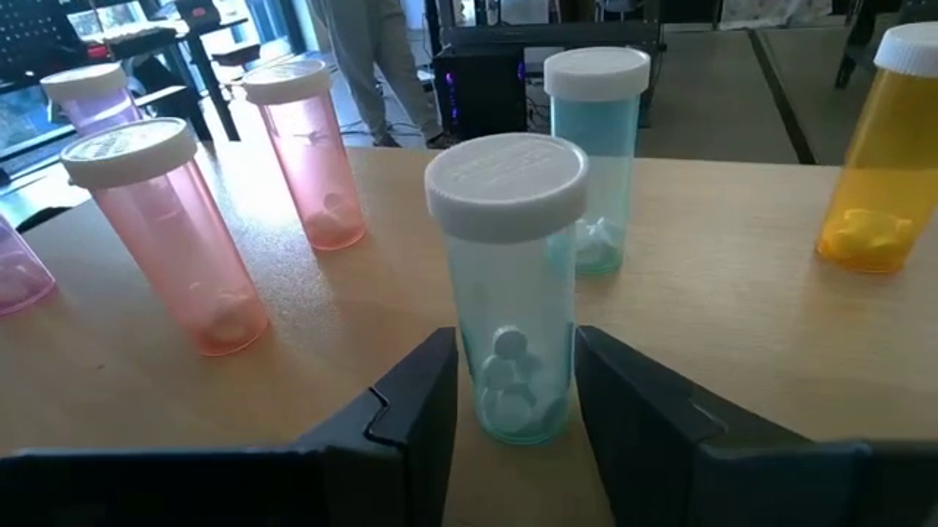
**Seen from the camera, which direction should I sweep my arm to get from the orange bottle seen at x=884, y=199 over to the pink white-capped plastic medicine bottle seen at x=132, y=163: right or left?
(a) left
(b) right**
a

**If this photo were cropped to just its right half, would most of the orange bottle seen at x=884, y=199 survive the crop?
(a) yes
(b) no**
a

